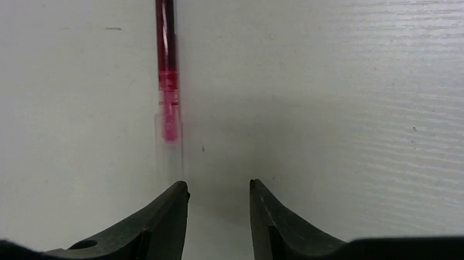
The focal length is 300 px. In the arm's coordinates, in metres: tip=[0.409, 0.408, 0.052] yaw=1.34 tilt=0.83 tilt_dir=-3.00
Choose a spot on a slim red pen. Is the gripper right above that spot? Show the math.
Slim red pen: at (165, 46)
Where the gripper would land: (226, 181)
Error right in the image ≈ -0.029 m
Error up in the image ≈ 0.070 m
Image right, in the arm's axes = (cos(yaw), sin(yaw)) = (cos(1.34), sin(1.34)) = (0.229, 0.973)
Image up, in the arm's axes = (-sin(yaw), cos(yaw)) = (-0.973, 0.229)
Move = error right * image right + error up * image up = -0.029 * (0.229, 0.973) + 0.070 * (-0.973, 0.229) = (-0.075, -0.012) m
New position = tip + move = (0.409, 0.408) + (-0.075, -0.012) = (0.334, 0.396) m
Distance to move = sqrt((-0.075)^2 + (-0.012)^2) = 0.076 m
Lined up (within 0.02 m)? 0.076 >= 0.02, so no
